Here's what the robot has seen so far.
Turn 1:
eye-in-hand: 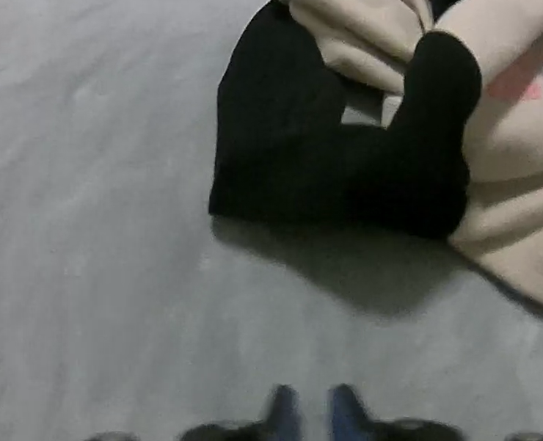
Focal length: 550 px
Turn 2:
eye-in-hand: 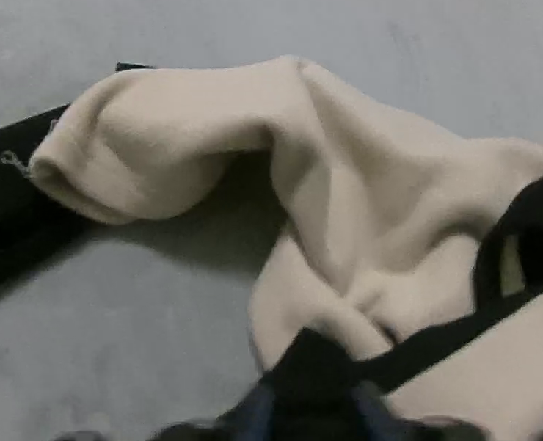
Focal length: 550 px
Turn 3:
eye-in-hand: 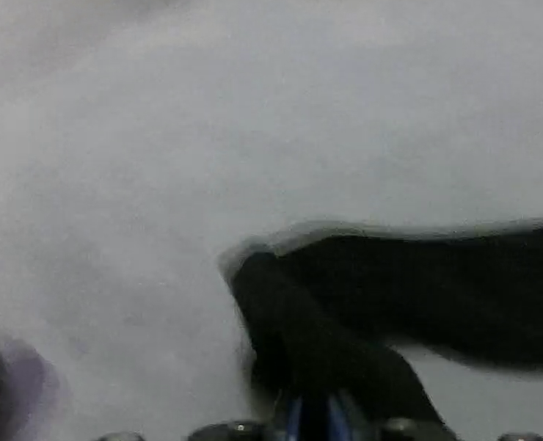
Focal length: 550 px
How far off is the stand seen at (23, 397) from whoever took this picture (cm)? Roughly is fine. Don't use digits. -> Twenty-six centimetres.
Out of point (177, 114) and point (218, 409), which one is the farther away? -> Point (177, 114).
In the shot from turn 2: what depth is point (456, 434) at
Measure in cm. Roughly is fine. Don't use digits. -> Nine centimetres.
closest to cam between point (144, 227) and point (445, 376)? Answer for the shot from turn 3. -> Point (445, 376).
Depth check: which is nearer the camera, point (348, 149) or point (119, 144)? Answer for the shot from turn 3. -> Point (348, 149).
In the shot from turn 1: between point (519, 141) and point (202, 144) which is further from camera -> Point (202, 144).
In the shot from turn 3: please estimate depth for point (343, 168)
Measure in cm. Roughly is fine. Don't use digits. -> Forty-one centimetres.
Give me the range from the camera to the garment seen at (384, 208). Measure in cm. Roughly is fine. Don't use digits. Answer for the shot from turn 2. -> Twenty-two centimetres.
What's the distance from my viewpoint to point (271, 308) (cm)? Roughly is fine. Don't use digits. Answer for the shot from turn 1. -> Twenty-one centimetres.
